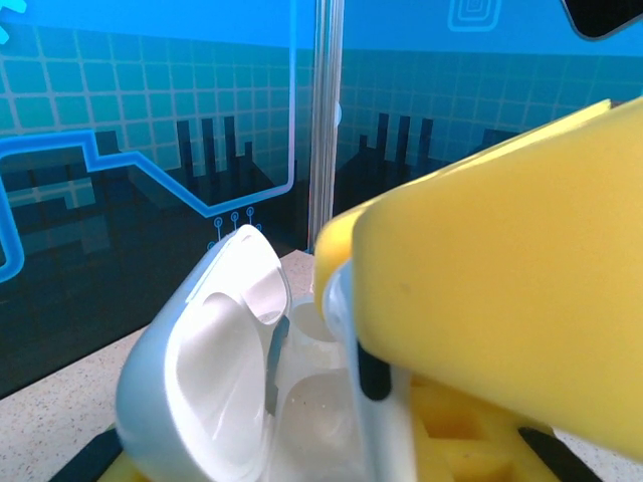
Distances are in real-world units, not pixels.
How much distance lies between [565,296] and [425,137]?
0.705 metres

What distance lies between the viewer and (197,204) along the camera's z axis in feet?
2.033

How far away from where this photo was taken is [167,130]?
0.545m

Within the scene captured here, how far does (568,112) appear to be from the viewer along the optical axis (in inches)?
21.76

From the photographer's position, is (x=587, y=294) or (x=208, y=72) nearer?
(x=587, y=294)

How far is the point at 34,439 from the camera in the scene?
0.412m

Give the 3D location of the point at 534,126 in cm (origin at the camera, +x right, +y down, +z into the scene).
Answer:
(32.1, -17.2, 58.3)

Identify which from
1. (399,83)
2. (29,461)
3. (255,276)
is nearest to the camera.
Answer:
(255,276)

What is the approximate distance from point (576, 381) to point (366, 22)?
773 millimetres

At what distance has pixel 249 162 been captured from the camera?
0.684m

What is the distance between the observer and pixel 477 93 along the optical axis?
61.7cm

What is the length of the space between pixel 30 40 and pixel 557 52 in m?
0.645

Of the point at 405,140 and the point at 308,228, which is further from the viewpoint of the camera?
the point at 308,228

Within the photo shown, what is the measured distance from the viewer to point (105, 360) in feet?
1.718

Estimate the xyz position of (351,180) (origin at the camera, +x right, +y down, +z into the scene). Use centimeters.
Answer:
(6.2, -12.5, 81.2)

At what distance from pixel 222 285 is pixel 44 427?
0.497 meters

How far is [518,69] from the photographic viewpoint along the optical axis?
57.3cm

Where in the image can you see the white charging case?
(202, 381)

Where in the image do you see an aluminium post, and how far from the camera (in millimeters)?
[326,121], 776 millimeters
